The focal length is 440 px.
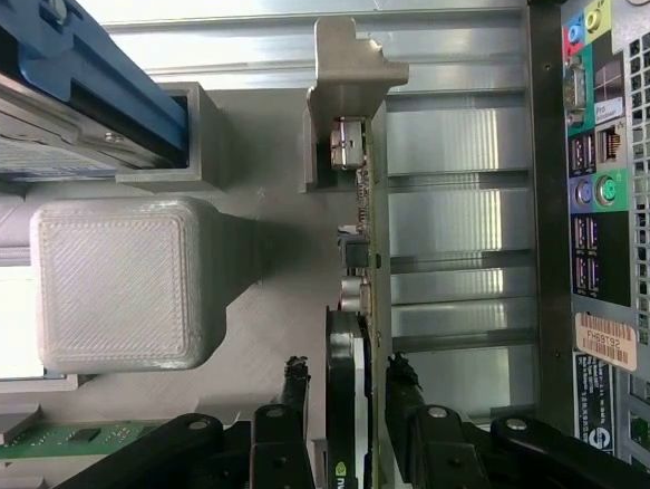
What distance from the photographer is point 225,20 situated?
21.1cm

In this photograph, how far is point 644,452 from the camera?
0.619 feet

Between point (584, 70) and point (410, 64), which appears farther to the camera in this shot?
point (410, 64)

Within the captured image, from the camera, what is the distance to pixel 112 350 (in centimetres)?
6.8

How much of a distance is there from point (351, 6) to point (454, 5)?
50mm

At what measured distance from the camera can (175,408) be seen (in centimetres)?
21.0

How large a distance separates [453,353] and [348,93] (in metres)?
0.160

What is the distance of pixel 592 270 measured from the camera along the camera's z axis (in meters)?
0.186

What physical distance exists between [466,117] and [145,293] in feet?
0.621

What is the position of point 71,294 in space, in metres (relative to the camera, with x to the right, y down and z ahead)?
(-0.039, 0.008, 0.068)

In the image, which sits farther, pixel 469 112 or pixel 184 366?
pixel 469 112

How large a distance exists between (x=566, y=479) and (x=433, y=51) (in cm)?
19.1

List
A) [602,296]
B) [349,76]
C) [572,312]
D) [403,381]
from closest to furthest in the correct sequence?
[349,76] < [403,381] < [602,296] < [572,312]

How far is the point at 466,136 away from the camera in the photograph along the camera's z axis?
215 mm

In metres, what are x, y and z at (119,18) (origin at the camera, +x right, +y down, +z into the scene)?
(-0.099, -0.109, 0.211)

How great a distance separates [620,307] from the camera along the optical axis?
0.171 metres

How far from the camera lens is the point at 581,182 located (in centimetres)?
19.1

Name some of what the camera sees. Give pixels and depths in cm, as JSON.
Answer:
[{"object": "gpu", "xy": [350, 420], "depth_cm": 13.6}]
